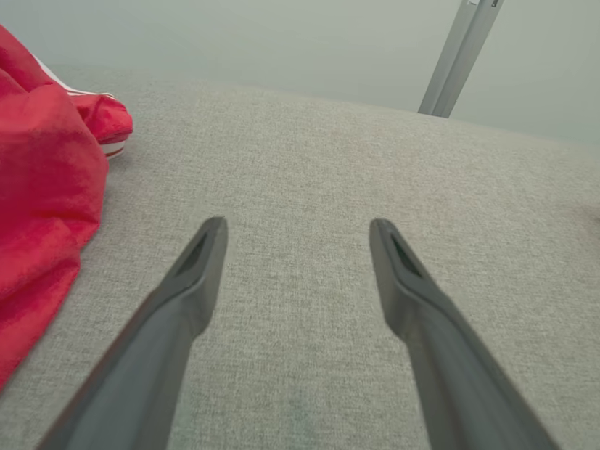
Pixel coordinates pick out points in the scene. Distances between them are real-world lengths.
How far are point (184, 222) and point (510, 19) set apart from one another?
713 mm

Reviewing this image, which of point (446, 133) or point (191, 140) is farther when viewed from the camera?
point (446, 133)

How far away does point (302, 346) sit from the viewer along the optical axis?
171mm

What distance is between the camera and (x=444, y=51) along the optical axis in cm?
66.1

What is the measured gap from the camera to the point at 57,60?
65.3 cm

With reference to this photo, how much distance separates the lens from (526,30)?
641mm

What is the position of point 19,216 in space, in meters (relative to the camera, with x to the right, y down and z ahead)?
(-0.127, -0.004, 0.152)

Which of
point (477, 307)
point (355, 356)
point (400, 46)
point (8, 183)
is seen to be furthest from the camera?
point (400, 46)

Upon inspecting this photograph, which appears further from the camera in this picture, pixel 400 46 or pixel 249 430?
pixel 400 46

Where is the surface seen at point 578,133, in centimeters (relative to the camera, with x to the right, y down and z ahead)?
(60.2, -19.7, 77.1)

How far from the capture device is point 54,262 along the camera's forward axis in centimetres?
15.6

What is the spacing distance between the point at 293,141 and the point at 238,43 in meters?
0.444

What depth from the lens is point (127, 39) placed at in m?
0.631

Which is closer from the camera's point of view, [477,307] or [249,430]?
[249,430]

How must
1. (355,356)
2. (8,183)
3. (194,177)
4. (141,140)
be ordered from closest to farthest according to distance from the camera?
(8,183)
(355,356)
(194,177)
(141,140)

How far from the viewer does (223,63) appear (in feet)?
2.179

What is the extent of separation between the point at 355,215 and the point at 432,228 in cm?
5.3

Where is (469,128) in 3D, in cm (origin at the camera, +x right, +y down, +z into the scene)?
(19.8, -11.4, 41.9)

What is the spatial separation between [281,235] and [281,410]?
9.8 centimetres

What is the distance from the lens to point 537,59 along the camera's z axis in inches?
26.54

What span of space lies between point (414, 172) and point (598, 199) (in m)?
0.177

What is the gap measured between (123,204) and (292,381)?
144mm

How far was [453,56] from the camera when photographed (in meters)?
0.667
